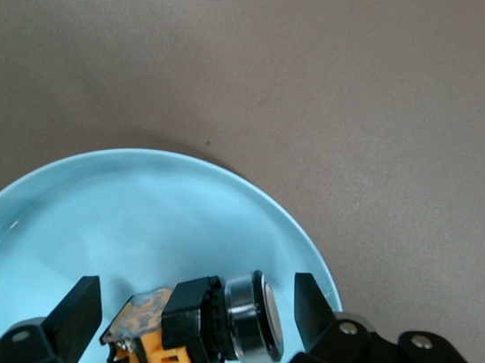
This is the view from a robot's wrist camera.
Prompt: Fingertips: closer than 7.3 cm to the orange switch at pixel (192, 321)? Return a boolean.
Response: true

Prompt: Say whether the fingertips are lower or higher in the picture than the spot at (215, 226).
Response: The fingertips are lower in the picture.

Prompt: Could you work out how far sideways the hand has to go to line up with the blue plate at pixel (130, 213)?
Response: 33 mm to the left, more or less.

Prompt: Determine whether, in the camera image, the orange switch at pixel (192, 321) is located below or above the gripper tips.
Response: In the camera image, the orange switch at pixel (192, 321) is below the gripper tips.

